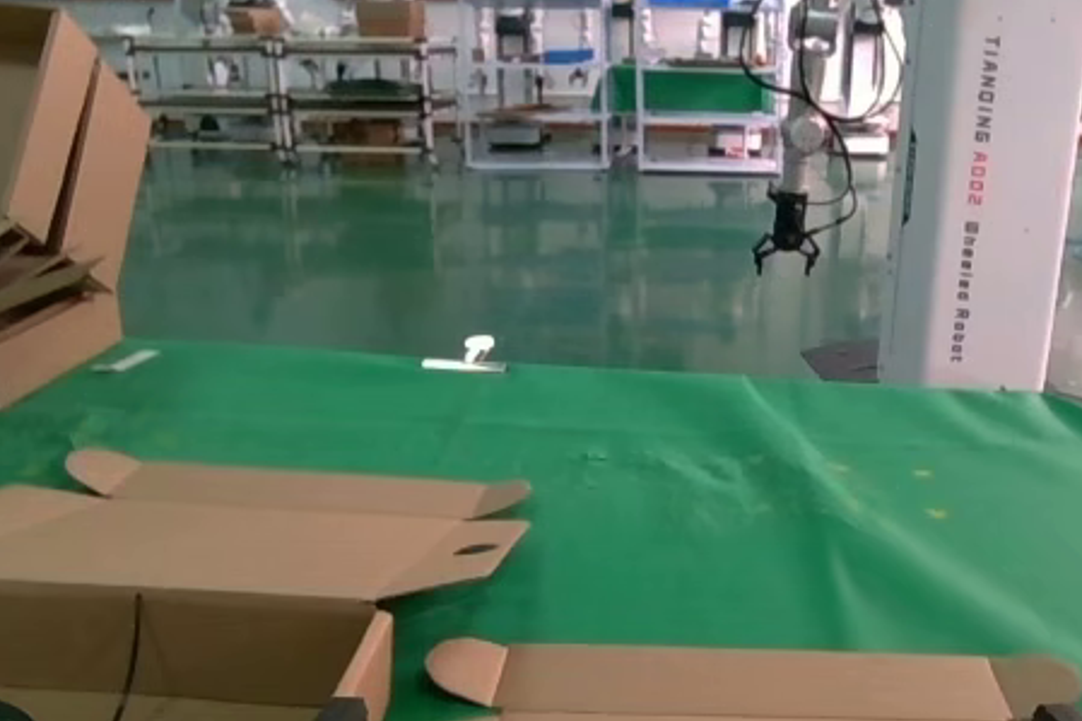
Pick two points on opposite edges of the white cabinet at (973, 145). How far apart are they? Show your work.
Physical size ≈ 29.4 cm
Edges: (899, 139), (1076, 154)
Apparent size = √((1076 − 899)² + (154 − 139)²) = 178 px
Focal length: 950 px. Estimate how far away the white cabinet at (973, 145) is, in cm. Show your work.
Depth = focal length × physical size / apparent size = 950 × 29.4 / 178 = 156.9 cm
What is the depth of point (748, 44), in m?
5.145
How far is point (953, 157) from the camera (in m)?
1.564
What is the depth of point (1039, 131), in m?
1.561
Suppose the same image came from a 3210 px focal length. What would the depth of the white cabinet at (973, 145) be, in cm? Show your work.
Depth = focal length × physical size / apparent size = 3210 × 29.4 / 178 = 530.2 cm
